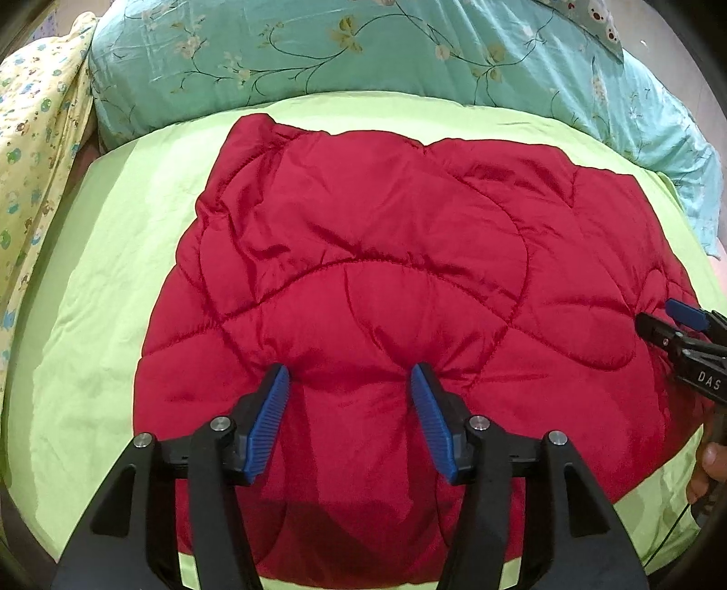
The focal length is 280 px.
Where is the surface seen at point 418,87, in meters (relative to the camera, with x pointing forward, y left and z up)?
(0.367, -0.113, 0.354)

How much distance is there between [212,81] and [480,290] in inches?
19.84

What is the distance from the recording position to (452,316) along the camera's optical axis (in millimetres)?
108

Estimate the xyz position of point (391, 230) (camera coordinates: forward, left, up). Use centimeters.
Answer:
(12.9, -1.9, 3.1)

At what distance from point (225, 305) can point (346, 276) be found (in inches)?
2.17

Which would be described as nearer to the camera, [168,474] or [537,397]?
[168,474]

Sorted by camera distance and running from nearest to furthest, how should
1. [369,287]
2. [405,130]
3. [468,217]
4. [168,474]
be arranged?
[168,474] → [369,287] → [468,217] → [405,130]

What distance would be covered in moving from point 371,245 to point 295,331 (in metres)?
0.052

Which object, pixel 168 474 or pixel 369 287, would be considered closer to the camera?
pixel 168 474

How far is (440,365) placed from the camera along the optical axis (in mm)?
107

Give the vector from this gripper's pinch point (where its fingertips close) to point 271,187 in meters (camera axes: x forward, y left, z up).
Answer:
(0.018, 0.046, 0.098)

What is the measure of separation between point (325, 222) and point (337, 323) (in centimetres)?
5.3

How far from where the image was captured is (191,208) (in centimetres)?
27.3

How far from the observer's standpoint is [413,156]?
160mm

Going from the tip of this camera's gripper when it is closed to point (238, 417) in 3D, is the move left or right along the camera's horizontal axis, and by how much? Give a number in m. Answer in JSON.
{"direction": "left", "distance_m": 0.034}

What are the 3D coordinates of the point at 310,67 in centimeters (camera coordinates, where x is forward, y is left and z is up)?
(32.6, 6.4, 36.0)

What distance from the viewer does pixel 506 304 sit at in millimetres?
111

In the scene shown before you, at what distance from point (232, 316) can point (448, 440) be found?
0.321 feet

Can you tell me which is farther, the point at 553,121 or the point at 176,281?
the point at 553,121

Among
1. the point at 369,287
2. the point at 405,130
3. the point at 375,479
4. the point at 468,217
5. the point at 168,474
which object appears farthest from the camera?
the point at 405,130

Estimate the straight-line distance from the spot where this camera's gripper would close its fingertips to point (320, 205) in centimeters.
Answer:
8.4

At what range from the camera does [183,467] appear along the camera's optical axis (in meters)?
0.059

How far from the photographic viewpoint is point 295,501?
0.086 m

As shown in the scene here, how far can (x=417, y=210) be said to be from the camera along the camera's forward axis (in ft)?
0.442

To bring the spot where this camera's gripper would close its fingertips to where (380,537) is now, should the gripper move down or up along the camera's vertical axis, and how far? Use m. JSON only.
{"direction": "down", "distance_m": 0.058}

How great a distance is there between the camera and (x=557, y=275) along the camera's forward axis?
0.386 feet

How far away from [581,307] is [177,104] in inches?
23.75
